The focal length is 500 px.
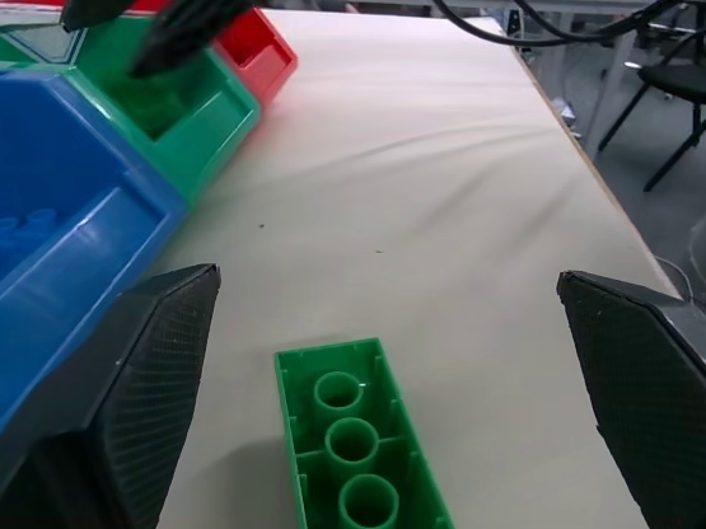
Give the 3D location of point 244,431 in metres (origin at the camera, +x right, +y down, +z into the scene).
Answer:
(-0.031, 0.048, 0.146)

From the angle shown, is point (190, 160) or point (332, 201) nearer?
point (190, 160)

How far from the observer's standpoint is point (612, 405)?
8.3 centimetres

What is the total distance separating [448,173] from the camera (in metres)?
0.28

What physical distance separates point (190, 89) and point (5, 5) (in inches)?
4.40

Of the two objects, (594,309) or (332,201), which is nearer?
(594,309)

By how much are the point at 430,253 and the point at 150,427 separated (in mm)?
165

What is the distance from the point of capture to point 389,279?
8.05 inches

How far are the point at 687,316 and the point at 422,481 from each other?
0.06m

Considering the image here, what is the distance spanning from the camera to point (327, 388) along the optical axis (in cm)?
13.2

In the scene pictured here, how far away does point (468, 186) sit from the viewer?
27.4 cm

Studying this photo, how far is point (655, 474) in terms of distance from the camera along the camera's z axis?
7.1 centimetres

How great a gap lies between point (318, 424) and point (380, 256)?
103mm

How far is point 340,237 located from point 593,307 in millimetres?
148

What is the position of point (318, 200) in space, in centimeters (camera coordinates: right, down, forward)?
(-1.7, -3.3, 25.7)

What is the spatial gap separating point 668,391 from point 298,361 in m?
0.09

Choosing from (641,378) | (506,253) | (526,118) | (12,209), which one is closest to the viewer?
(641,378)

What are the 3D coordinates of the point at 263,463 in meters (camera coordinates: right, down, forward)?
(-0.024, 0.054, 0.137)

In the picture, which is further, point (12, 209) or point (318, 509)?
point (12, 209)

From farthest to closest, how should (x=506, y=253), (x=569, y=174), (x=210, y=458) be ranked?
(x=569, y=174) → (x=506, y=253) → (x=210, y=458)

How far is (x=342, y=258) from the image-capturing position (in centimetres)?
21.6

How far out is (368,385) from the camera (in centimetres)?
13.8

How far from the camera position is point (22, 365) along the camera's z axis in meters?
0.12
